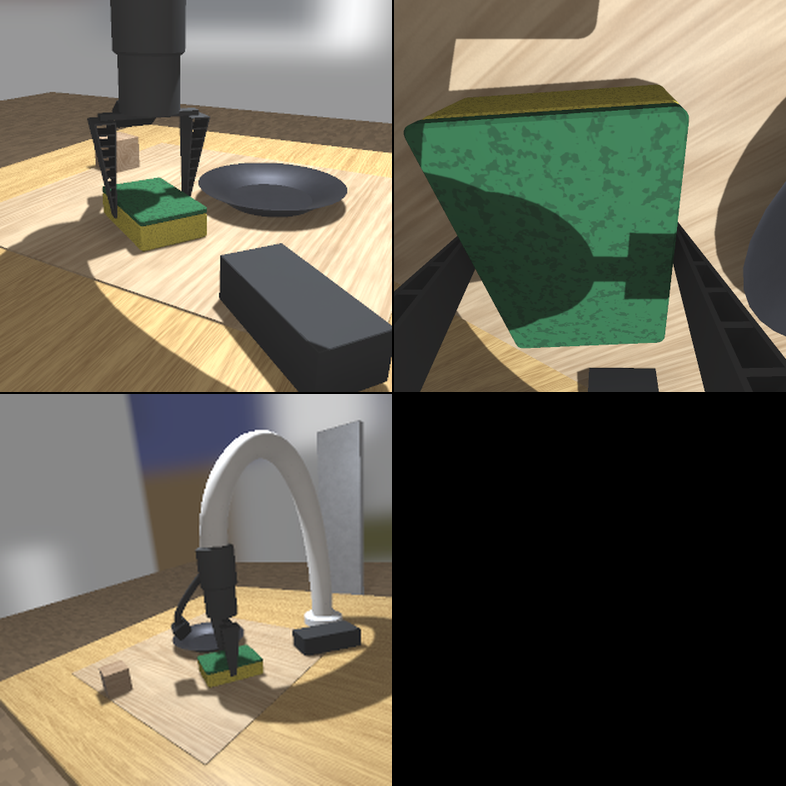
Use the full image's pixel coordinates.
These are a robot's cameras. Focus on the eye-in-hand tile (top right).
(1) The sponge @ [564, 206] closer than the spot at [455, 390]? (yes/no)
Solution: Yes.
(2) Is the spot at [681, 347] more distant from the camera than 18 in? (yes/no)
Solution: No.
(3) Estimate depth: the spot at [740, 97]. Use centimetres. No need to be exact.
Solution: About 9 cm.
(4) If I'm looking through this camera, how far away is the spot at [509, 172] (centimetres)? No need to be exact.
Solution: About 7 cm.
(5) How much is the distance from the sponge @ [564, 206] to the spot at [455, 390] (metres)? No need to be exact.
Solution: About 0.27 m.
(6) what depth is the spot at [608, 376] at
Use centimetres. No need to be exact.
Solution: About 20 cm.
